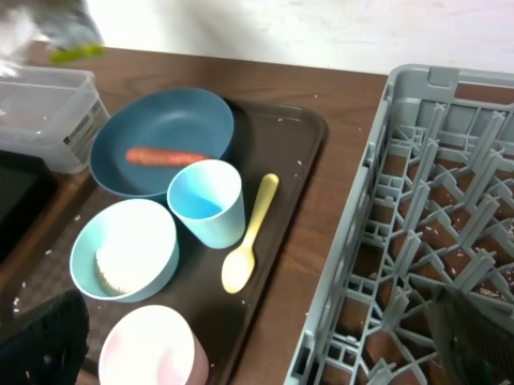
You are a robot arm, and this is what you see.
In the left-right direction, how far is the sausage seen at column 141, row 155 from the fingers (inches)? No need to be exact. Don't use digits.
Six inches to the left

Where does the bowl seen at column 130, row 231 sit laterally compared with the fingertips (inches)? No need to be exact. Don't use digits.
Six inches to the left

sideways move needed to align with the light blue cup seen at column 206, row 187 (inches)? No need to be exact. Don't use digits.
Two inches to the left

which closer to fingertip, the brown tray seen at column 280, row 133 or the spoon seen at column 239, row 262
The spoon

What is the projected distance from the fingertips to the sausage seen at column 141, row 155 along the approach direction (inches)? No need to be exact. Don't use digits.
Sixteen inches

